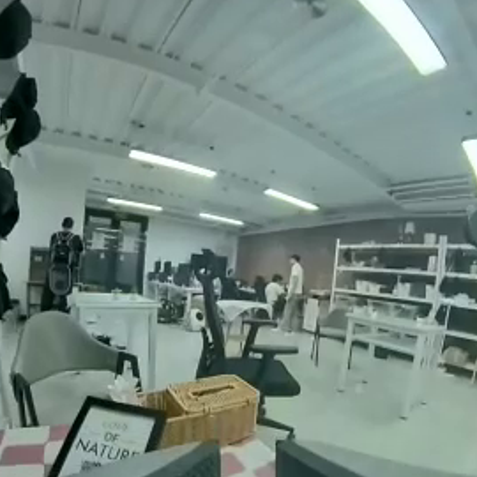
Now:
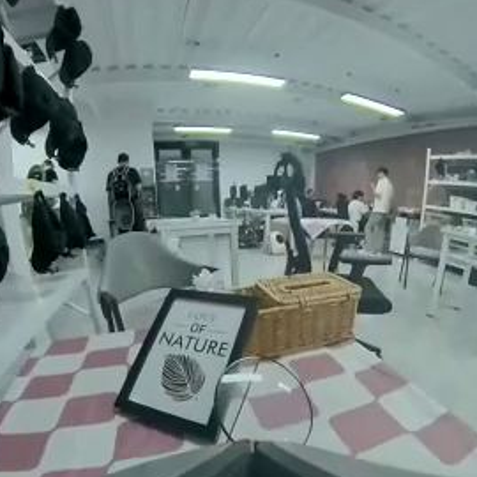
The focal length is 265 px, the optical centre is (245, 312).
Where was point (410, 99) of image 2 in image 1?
[324, 196]
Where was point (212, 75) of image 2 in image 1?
[151, 157]
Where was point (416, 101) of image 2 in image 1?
[329, 198]
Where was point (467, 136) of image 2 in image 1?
[372, 228]
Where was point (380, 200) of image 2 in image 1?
[296, 282]
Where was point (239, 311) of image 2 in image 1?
[149, 422]
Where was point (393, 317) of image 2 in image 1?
[304, 396]
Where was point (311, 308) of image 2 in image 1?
[215, 414]
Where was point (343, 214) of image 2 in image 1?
[260, 295]
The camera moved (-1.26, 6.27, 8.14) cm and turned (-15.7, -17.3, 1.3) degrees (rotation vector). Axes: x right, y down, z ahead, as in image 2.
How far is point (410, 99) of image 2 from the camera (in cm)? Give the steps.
Match in image 1: (324, 196)
Lens distortion: too large to triangulate
Depth by eye ≈ 321.7 cm
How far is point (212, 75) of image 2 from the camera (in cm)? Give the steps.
Match in image 1: (151, 157)
Lens distortion: too large to triangulate
Depth by eye ≈ 247.4 cm
